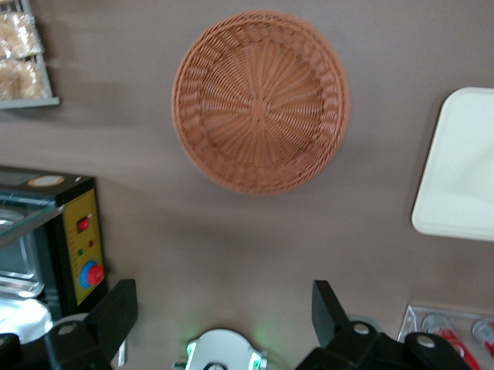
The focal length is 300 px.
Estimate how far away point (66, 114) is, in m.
0.60
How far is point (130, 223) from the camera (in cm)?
66.8
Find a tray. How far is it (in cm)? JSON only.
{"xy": [463, 178], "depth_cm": 53.3}
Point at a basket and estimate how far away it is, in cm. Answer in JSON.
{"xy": [262, 100], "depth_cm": 53.3}
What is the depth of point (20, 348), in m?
0.10
